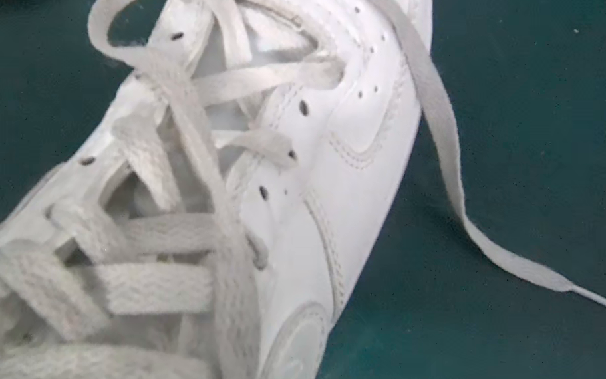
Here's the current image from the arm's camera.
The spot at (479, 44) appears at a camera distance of 8.0 in.
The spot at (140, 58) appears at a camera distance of 4.1 in.
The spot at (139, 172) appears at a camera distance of 3.4 in.
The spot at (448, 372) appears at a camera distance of 7.4 in.
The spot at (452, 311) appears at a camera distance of 7.5 in.
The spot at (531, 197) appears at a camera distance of 7.9 in.
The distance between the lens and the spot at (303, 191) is 4.7 in.
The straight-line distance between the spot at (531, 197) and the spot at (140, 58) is 6.3 in.
